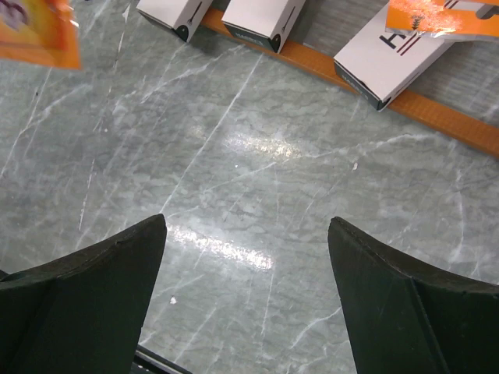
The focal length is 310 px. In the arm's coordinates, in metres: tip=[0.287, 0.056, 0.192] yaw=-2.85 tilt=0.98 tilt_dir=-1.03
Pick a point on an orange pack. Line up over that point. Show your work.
Orange pack: pixel (437, 19)
Where the gripper would land: (312, 213)
Gap right in the image ≈ 0.084 m
Gap up in the image ≈ 0.083 m
Image right, in the arm's axes = (cos(yaw), sin(yaw)) = (cos(-2.85), sin(-2.85)) = (-0.958, -0.287)
Image up, in the arm's axes = (-sin(yaw), cos(yaw)) = (0.287, -0.958)
Move = gap right · image right + gap up · image up = 0.084 · (-0.958, -0.287) + 0.083 · (0.287, -0.958) = (-0.057, -0.104) m
New position = tip + move = (0.287, 0.056) + (-0.057, -0.104) = (0.230, -0.048) m
Distance to move = √((-0.057)² + (-0.104)²) = 0.119 m
Already lined up (within 0.02 m)? 0.119 ≥ 0.02, so no
